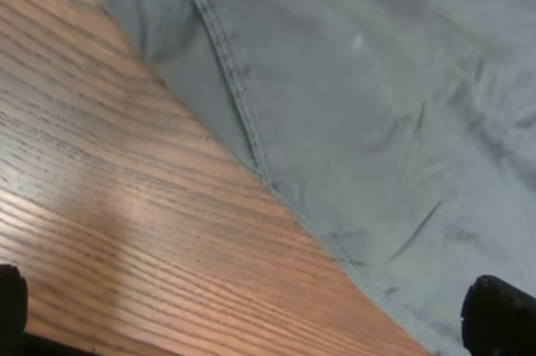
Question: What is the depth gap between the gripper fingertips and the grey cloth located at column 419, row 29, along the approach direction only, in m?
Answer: 0.203 meters

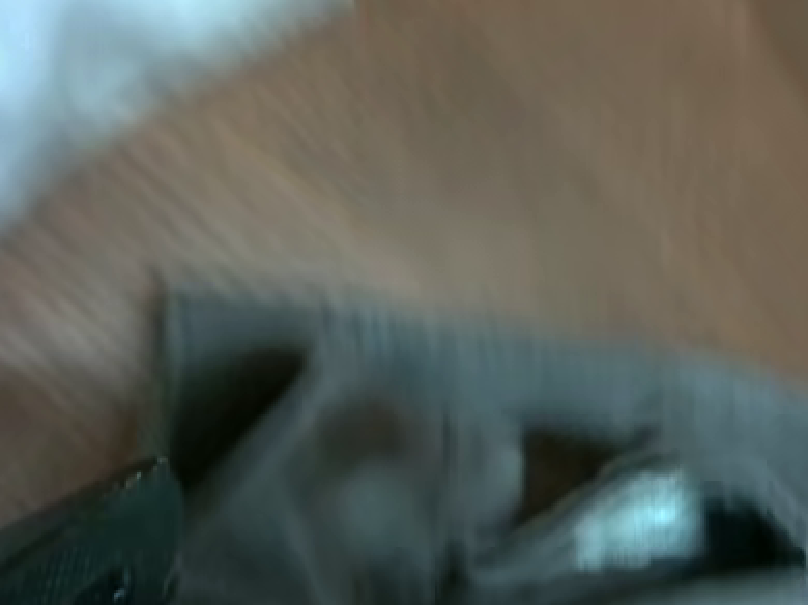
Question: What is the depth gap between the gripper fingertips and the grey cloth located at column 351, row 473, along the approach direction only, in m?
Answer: 0.076 meters

